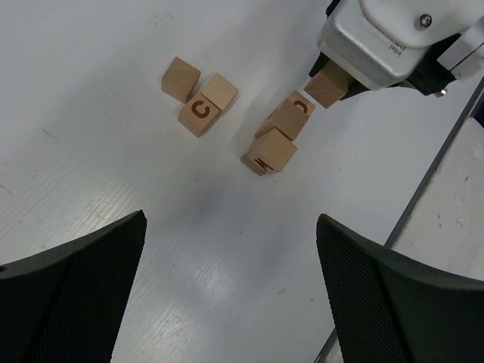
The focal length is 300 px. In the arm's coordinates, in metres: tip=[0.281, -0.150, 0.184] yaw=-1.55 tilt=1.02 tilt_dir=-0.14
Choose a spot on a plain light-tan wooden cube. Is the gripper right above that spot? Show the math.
Plain light-tan wooden cube: pixel (271, 151)
Spot straight below the gripper: (195, 217)
Offset right in the image ≈ 0.059 m
Offset up in the image ≈ 0.061 m
Image right, in the arm's axes = (cos(yaw), sin(yaw)) = (cos(-1.55), sin(-1.55)) = (0.021, -1.000)
Image up, in the arm's axes = (-sin(yaw), cos(yaw)) = (1.000, 0.021)
Move = offset right * image right + offset up * image up = 0.059 * (0.021, -1.000) + 0.061 * (1.000, 0.021) = (0.062, -0.058) m
Goal = tip + move = (0.281, -0.150) + (0.062, -0.058) = (0.343, -0.208) m
Length of the move = sqrt(0.062^2 + (-0.058)^2) = 0.085 m
Lined up (within 0.02 m)? 0.085 >= 0.02, so no
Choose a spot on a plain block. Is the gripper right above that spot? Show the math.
Plain block: pixel (219, 91)
Spot straight below the gripper: (195, 217)
Offset right in the image ≈ 0.018 m
Offset up in the image ≈ 0.132 m
Image right, in the arm's axes = (cos(yaw), sin(yaw)) = (cos(-1.55), sin(-1.55)) = (0.021, -1.000)
Image up, in the arm's axes = (-sin(yaw), cos(yaw)) = (1.000, 0.021)
Move = offset right * image right + offset up * image up = 0.018 * (0.021, -1.000) + 0.132 * (1.000, 0.021) = (0.132, -0.015) m
Goal = tip + move = (0.281, -0.150) + (0.132, -0.015) = (0.413, -0.165) m
Length of the move = sqrt(0.132^2 + (-0.015)^2) = 0.133 m
Lined up (within 0.02 m)? 0.133 >= 0.02, so no
